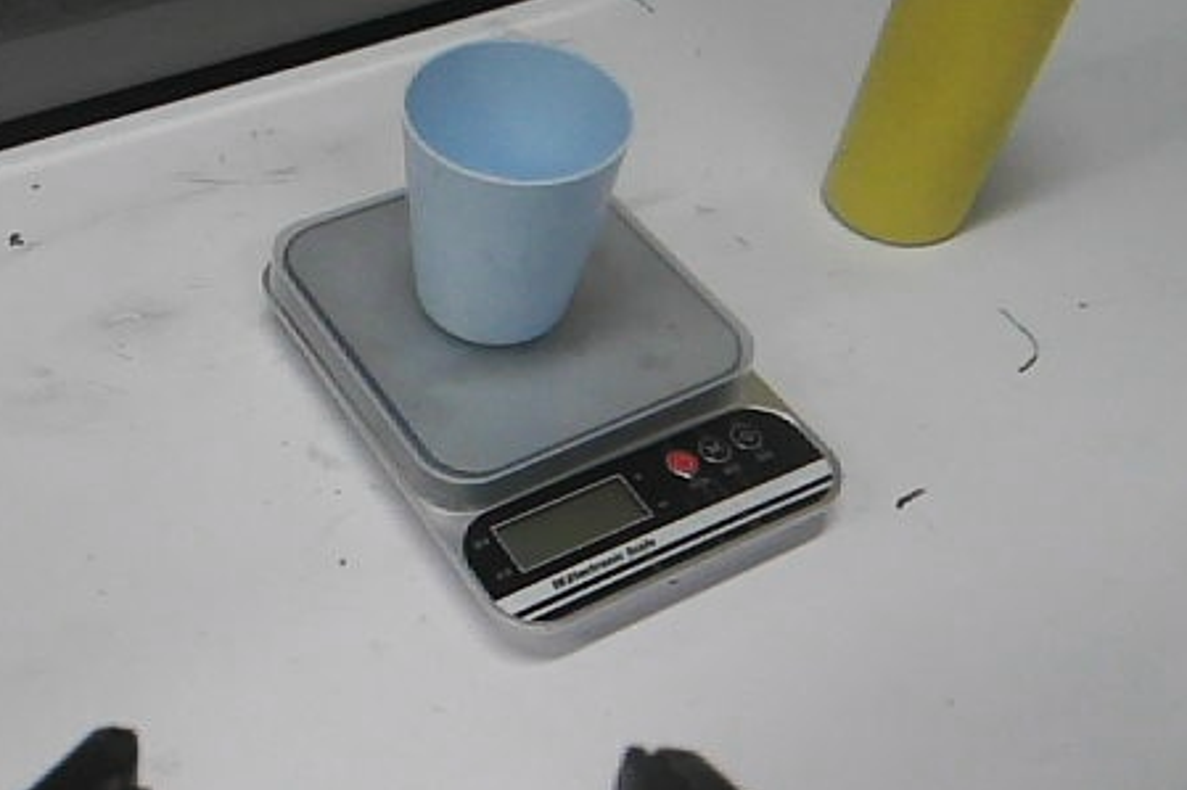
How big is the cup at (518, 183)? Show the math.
Real span ≈ 10.0 cm
Opposite edges: (518, 40), (518, 342)
Span in pixels = 342 − 40 = 302 px
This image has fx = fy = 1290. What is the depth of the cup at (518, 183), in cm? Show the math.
Depth = focal length × real span / span in pixels = 1290 × 10.0 / 302 = 42.7 cm
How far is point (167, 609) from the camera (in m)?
0.438
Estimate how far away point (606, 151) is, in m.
0.428
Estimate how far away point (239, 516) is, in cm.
46.4
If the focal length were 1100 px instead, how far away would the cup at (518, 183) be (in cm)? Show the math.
Depth = focal length × real span / span in pixels = 1100 × 10.0 / 302 = 36.4 cm
